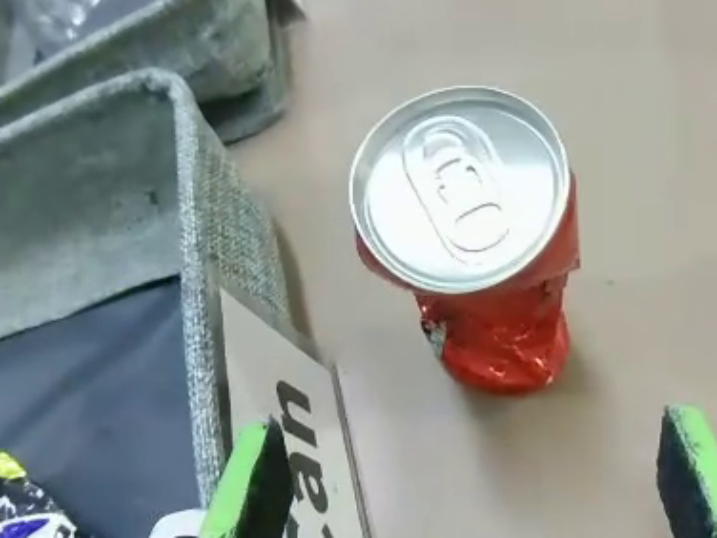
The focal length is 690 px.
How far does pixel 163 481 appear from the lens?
0.845 ft

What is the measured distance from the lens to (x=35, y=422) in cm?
28.8

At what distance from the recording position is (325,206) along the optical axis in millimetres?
324

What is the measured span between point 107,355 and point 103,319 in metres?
0.019

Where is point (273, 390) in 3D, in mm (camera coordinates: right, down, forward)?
(-27, 38, 217)

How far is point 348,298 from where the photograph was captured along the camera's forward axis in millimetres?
292

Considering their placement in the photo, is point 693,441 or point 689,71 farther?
point 689,71

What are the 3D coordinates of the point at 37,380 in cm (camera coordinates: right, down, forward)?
(-15.2, 5.2, 29.9)

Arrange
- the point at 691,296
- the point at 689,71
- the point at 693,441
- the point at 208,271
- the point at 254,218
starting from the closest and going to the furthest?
the point at 693,441, the point at 208,271, the point at 691,296, the point at 254,218, the point at 689,71

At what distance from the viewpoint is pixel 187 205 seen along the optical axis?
213 millimetres

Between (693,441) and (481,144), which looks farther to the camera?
(481,144)

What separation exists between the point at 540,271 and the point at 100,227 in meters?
0.237

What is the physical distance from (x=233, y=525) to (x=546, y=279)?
9.1 centimetres

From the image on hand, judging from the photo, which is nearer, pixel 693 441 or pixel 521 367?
pixel 693 441

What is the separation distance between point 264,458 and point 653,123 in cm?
25.2

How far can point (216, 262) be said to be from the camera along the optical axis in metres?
0.215

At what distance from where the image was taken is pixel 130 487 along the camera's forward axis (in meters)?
0.260

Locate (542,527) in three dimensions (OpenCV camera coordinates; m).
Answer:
(0.061, 0.089, 0.219)

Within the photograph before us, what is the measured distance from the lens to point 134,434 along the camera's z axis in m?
0.273

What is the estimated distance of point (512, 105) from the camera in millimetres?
159

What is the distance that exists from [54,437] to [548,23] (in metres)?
0.326

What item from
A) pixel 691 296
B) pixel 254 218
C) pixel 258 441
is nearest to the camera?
pixel 258 441

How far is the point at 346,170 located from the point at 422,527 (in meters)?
0.174
